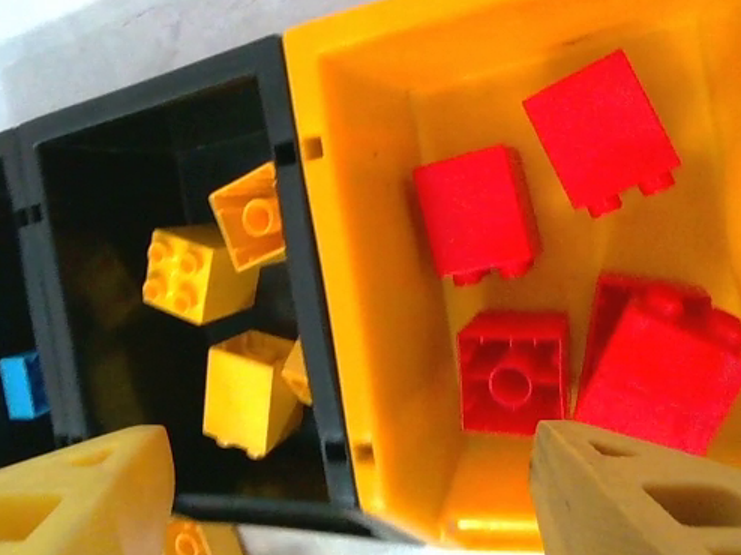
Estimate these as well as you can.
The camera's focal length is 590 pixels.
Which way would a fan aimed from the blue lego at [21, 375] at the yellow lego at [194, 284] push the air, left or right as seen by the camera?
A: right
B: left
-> A
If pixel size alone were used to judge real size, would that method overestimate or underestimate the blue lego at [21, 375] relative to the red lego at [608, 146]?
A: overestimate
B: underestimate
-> B
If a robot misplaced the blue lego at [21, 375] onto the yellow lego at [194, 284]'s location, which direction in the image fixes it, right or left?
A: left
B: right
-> A
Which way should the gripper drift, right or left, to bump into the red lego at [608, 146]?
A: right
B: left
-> A
